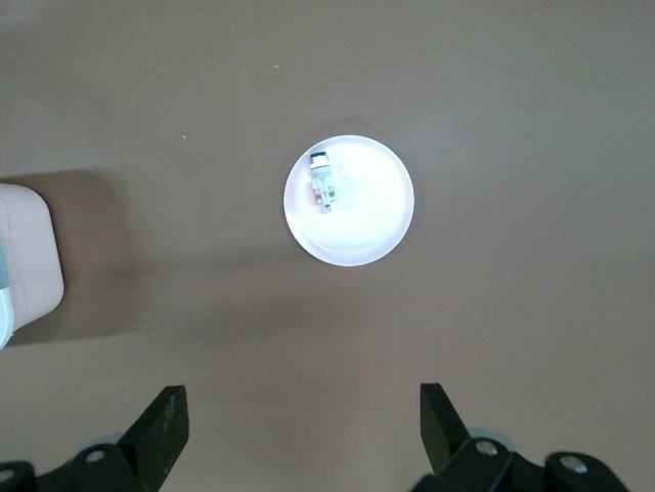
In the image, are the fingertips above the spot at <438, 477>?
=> yep
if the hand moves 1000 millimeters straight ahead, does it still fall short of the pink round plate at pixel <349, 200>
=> nope
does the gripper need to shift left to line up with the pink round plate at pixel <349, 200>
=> nope
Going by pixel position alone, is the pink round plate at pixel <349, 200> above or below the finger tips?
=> above
